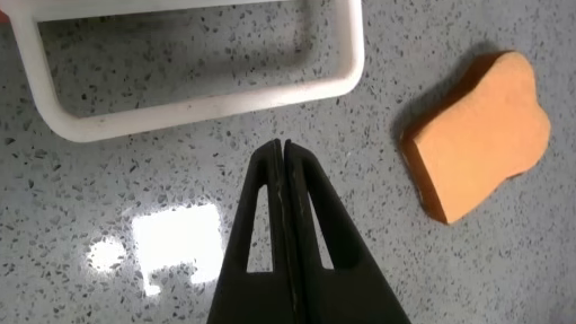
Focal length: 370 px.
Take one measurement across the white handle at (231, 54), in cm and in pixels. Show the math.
Real span ~ 14.6 cm
Endpoints: (25, 68), (363, 46)
Apparent span = sqrt((363 - 25)**2 + (68 - 46)**2) = 339 px
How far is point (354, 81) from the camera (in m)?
0.180
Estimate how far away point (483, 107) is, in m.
0.248
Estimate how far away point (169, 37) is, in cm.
18.8
